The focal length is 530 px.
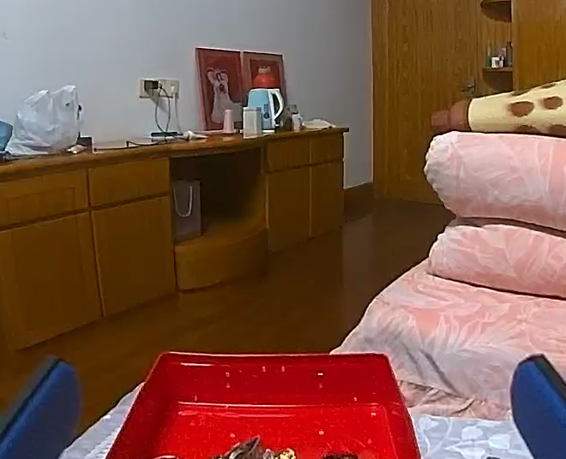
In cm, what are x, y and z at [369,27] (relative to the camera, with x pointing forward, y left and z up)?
(401.0, -69.2, 163.1)

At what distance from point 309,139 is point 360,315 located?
1.12 meters

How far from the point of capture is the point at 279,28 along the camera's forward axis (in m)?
3.13

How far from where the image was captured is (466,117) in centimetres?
104.8

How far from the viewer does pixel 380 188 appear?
4.24m

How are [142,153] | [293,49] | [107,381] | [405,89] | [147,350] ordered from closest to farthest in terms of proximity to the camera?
[107,381] < [147,350] < [142,153] < [293,49] < [405,89]

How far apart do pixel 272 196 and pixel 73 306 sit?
45.51 inches

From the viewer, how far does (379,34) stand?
13.109 ft

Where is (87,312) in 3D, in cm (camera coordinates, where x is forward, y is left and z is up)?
(176.2, 69.3, -29.4)

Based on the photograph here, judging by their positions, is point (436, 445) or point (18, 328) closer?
point (436, 445)

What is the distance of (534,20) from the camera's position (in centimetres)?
284.9

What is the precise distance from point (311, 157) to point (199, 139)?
28.68 inches

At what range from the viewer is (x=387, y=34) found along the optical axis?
155.64 inches

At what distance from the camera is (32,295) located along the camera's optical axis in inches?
62.04

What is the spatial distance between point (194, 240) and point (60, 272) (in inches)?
26.07

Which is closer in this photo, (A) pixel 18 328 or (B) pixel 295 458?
(B) pixel 295 458

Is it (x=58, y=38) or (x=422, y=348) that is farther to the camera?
(x=58, y=38)

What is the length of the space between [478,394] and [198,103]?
2224mm

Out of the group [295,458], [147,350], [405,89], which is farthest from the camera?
[405,89]

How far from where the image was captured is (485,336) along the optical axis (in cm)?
83.9

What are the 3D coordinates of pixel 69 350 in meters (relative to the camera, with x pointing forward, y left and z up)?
(1.634, 0.717, -0.408)

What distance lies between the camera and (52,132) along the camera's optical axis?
1668 millimetres

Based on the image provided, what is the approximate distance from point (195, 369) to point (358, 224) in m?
2.85
